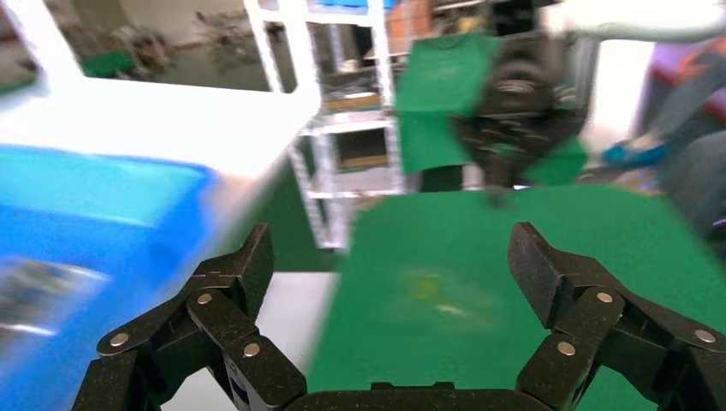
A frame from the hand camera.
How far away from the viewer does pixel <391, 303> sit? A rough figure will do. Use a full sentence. Pixel <391, 303> lies at roughly 620 millimetres from the camera.
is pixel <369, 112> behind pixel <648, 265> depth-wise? Yes
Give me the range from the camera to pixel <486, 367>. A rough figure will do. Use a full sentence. Seen from the camera, pixel <486, 367> lies at a depth of 504 millimetres.
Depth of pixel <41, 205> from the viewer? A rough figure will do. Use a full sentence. Pixel <41, 205> sits 396 millimetres from the camera.
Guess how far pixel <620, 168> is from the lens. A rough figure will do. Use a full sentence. The photo places pixel <620, 168> at a depth of 2175 millimetres.
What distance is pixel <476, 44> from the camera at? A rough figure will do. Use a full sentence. Measured from the camera, pixel <476, 44> is 2206 millimetres away.
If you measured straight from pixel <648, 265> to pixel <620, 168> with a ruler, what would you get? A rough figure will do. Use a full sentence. The distance of pixel <648, 265> from pixel <620, 168> is about 1910 millimetres.
